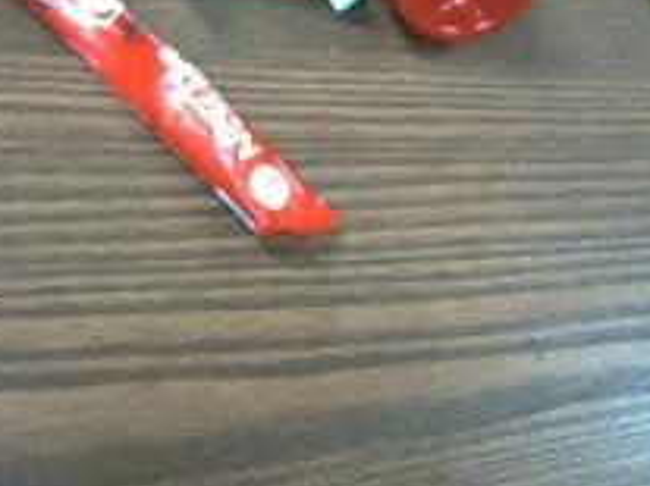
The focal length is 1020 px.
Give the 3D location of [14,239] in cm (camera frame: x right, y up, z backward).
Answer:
(-9.2, 0.0, -31.9)

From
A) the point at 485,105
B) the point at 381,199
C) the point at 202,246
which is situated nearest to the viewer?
the point at 202,246

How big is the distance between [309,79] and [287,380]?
11.8cm

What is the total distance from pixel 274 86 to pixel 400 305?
0.303 feet

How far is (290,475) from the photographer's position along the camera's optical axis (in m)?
0.310

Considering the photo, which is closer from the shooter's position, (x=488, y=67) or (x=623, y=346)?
(x=623, y=346)

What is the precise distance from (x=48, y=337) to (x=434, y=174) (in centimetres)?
15.1

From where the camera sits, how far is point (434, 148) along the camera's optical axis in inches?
15.15

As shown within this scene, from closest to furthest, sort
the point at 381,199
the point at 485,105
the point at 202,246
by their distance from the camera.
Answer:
1. the point at 202,246
2. the point at 381,199
3. the point at 485,105

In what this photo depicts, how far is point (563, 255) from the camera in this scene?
14.98 inches

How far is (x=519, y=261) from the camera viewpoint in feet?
1.223

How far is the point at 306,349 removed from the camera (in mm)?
331

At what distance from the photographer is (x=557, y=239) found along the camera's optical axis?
383mm

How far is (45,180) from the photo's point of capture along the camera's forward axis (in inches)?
13.06

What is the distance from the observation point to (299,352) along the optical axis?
33.0 centimetres

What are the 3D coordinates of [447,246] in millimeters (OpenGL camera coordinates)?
(45, -1, -366)

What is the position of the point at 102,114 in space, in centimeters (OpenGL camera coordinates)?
(-7.2, 4.1, -34.8)

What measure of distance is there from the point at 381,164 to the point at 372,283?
4.9cm

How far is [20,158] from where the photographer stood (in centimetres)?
33.3

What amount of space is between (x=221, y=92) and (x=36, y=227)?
83 millimetres

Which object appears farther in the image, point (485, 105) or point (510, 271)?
point (485, 105)

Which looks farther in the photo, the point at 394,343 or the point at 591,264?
the point at 591,264

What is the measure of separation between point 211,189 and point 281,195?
1.02 inches
